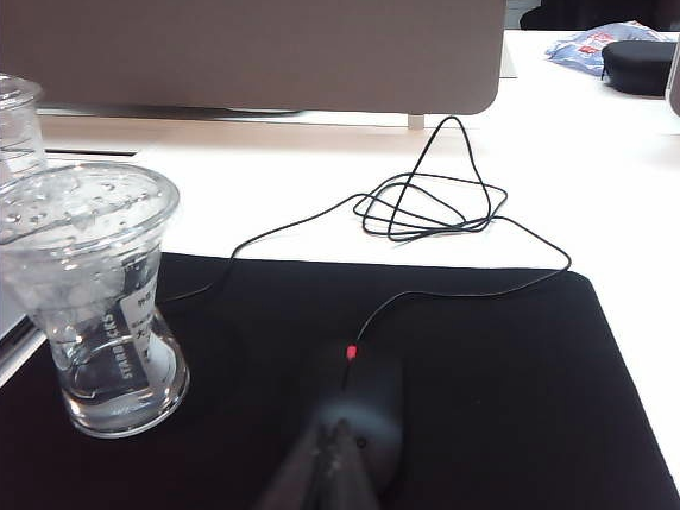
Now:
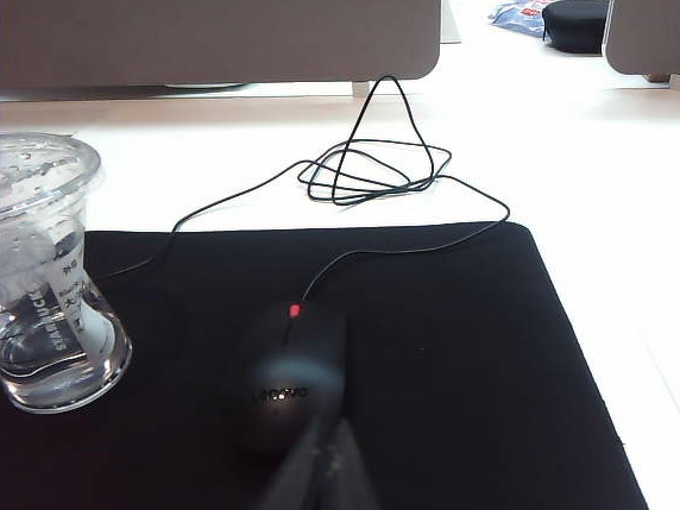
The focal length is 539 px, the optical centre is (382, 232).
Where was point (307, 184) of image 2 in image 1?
[362, 217]
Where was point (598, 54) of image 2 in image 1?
[660, 96]
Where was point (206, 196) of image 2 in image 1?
[265, 225]
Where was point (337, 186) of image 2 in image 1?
[393, 221]
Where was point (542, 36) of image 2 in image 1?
[601, 75]
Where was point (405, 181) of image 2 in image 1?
[461, 220]
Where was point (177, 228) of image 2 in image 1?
[236, 254]
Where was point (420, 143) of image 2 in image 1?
[477, 181]
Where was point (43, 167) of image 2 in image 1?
[127, 202]
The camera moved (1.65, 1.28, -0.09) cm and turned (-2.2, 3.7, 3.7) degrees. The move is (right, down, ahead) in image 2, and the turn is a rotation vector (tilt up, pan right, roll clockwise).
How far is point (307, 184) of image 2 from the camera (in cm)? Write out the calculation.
Match in image 1: (362, 217)
Lens distortion: small
Without the rotation = (362, 217) rotated by (2.2, -3.7, -3.7) degrees = (325, 199)
Shift in x = 325 - 307 = 18 px
Pixels from centre = 325 - 382 = -57 px
Depth = (focal length * move right - pixels from centre * move ahead) / shift = (539 * 1.65 - (-57) * (-0.09)) / 18 = (889.35 - 5.13) / 18 = 884.22 / 18 = 49.1 cm
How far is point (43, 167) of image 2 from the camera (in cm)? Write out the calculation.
Match in image 1: (127, 202)
Lens distortion: small
Without the rotation = (127, 202) rotated by (2.2, -3.7, -3.7) degrees = (80, 198)
Shift in x = 80 - 43 = 37 px
Pixels from centre = 80 - 382 = -302 px
Depth = (focal length * move right - pixels from centre * move ahead) / shift = (539 * 1.65 - (-302) * (-0.09)) / 37 = (889.35 - 27.18) / 37 = 862.17 / 37 = 23.3 cm
